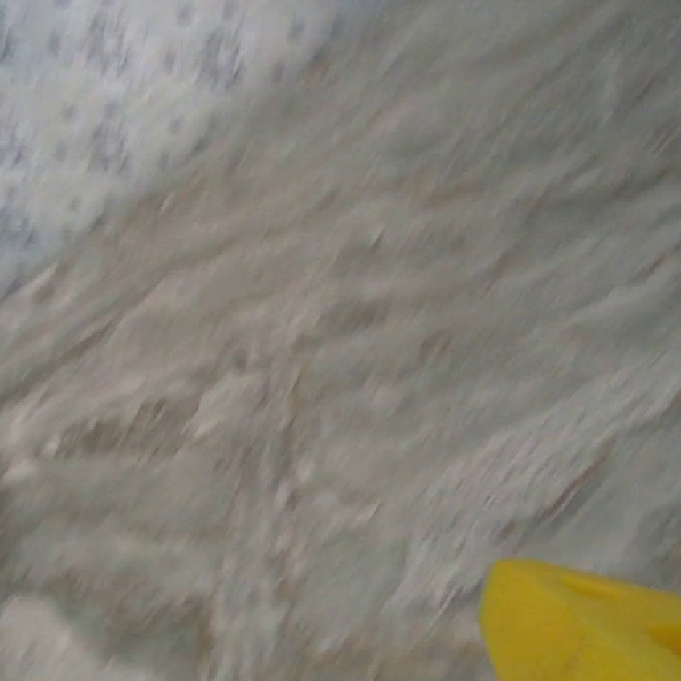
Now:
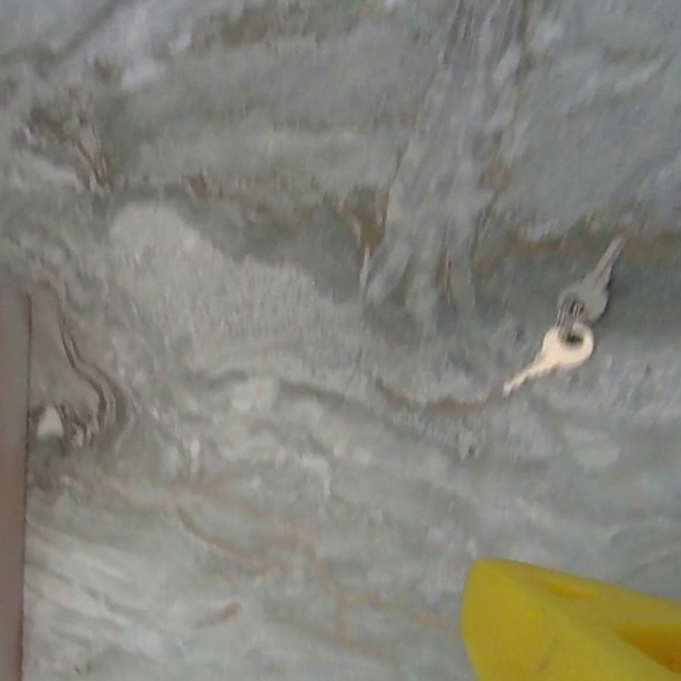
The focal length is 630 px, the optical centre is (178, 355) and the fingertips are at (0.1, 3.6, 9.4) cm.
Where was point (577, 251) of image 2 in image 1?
[350, 667]
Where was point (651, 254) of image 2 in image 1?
[398, 673]
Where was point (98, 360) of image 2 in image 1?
out of view
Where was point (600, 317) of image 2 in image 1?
out of view
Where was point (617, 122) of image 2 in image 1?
[358, 553]
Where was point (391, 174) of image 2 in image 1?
[213, 585]
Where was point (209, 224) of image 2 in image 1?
[79, 623]
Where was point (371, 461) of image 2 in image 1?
out of view
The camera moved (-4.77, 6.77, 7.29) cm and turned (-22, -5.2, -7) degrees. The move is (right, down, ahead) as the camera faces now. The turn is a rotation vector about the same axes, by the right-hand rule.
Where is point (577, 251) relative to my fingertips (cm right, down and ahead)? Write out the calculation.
Match in image 1: (350, 667)
Lens distortion: small
With the camera's turn undone = (350, 667) rotated by (22, 5.2, 7) degrees = (369, 427)
Parallax in x = 369 - 577 = -208 px
Pixels from centre = 369 - 178 = 191 px
Depth = (focal length × move right - pixels from centre × move ahead) / parallax = (630 × (-4.77) - 191 × 7.29) / (-208) = (-3005.1 - 1392.39) / (-208) = -4397.49 / (-208) = 21.1 cm
Right of the camera ≈ 13.5 cm
Down from the camera ≈ -3.6 cm
From the fingertips = (right, down, depth) - fingertips = (13.5, -3.6, 21.1) - (0.1, 3.6, 9.4) = (13.4, -7.2, 11.7) cm
Would the fingertips close on that exact spot? no
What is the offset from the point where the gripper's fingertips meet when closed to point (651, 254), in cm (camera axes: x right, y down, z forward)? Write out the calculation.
Match in image 1: (398, 673)
Lens distortion: small
With the camera's turn undone = (398, 673) rotated by (22, 5.2, 7) degrees = (412, 438)
Parallax in x = 412 - 651 = -239 px
Pixels from centre = 412 - 178 = 234 px
Depth = (focal length × move right - pixels from centre × move ahead) / parallax = (630 × (-4.77) - 234 × 7.29) / (-239) = (-3005.1 - 1705.86) / (-239) = -4710.96 / (-239) = 19.7 cm
Right of the camera ≈ 15.0 cm
Down from the camera ≈ -3.2 cm
From the fingertips = (right, down, depth) - fingertips = (15.0, -3.2, 19.7) - (0.1, 3.6, 9.4) = (14.9, -6.8, 10.3) cm
Would the fingertips close on that exact spot? no
